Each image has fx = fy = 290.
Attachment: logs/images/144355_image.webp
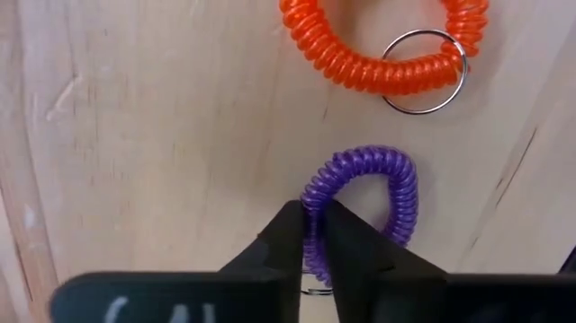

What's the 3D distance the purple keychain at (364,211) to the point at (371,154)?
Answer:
0.023 meters
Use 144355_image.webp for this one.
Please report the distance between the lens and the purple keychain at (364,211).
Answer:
0.093 meters
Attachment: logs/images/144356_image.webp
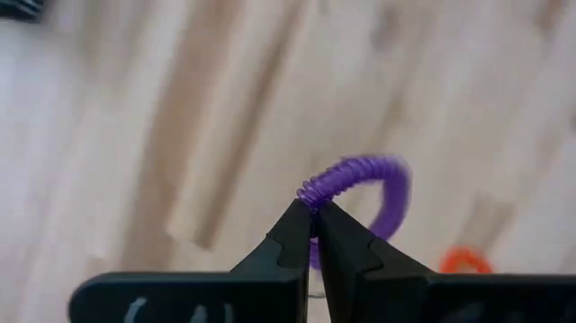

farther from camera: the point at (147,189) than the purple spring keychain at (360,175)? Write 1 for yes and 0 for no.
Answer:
1
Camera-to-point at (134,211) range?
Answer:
0.254 meters
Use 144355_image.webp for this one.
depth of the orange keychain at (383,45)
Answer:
0.071 meters
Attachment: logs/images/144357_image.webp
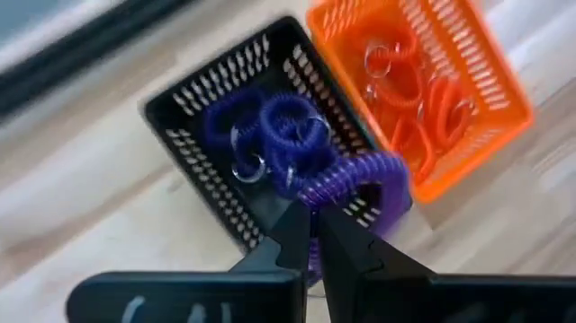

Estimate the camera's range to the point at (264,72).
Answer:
0.229 meters
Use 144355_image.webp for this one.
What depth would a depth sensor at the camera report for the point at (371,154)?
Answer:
0.079 meters
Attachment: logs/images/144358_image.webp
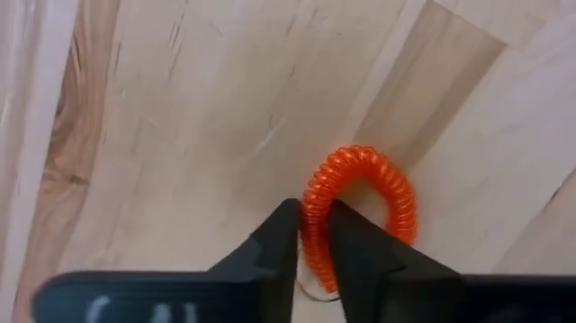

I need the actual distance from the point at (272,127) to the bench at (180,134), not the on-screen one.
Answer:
0.024 meters
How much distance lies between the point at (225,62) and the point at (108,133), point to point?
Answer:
0.037 meters
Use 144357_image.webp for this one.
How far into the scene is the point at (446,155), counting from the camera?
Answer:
0.224 meters
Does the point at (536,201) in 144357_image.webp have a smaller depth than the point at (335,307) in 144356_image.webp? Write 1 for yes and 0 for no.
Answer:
0
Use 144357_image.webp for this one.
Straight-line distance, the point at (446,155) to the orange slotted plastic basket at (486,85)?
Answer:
0.064 meters
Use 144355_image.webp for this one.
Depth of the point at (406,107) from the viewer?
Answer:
0.076 meters
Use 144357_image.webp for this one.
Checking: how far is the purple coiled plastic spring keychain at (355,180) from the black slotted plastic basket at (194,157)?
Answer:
0.122 meters
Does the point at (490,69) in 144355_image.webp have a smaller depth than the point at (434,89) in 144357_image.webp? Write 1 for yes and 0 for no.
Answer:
1
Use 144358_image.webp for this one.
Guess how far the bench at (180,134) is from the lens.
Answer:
0.077 meters
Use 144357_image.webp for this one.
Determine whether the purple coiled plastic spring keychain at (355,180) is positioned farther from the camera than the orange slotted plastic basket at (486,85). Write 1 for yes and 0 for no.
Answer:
0
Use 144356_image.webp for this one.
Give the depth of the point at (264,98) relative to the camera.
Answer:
0.238 meters
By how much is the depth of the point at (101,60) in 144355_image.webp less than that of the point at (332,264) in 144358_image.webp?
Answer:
0.021 meters
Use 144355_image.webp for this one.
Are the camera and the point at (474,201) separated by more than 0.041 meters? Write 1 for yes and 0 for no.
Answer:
1
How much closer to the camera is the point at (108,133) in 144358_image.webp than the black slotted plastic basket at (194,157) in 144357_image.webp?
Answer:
0.115 meters
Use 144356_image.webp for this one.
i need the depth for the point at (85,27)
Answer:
0.243 meters
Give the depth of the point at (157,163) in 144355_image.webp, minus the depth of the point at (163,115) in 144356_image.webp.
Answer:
-0.163 meters
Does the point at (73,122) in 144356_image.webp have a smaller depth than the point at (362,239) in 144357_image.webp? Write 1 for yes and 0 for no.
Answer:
0
